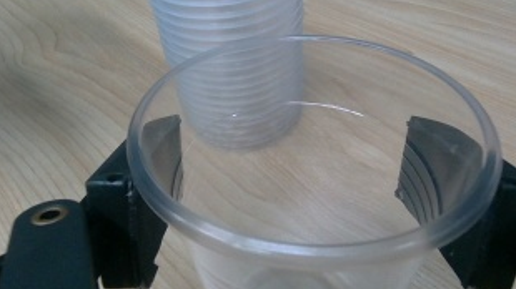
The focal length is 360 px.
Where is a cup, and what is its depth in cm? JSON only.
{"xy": [307, 213], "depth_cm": 16.7}
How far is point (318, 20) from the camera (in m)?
0.289
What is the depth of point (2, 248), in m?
0.165
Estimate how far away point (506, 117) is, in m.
0.201
